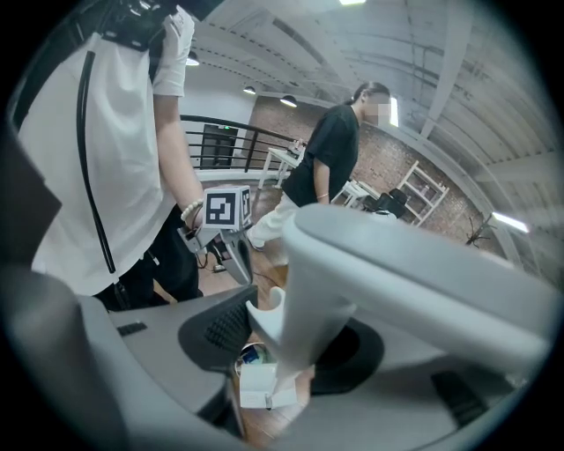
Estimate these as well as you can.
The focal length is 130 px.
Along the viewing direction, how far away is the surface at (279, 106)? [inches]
174.7 in
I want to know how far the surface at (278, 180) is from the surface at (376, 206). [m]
1.937 m
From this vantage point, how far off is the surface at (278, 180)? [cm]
263.6 cm
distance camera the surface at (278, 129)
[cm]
484.4 cm
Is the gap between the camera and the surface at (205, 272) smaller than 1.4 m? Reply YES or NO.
YES
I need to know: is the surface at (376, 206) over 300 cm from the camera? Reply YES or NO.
NO
